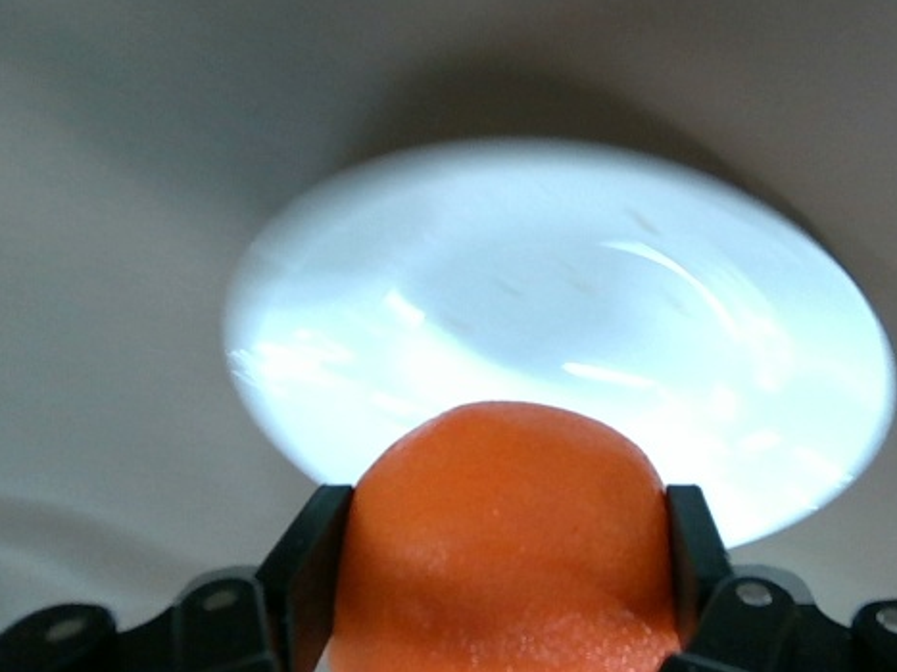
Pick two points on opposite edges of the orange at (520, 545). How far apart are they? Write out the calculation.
True size ~ 6.1 cm
Edge pixels: (344, 545), (667, 545)
Apparent size = 667 - 344 = 323 px
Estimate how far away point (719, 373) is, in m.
0.288
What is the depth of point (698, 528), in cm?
13.5
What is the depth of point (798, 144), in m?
0.226
